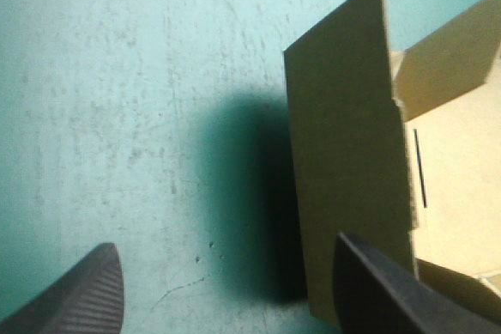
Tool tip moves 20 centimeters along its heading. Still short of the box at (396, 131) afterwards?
No.
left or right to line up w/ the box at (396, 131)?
right
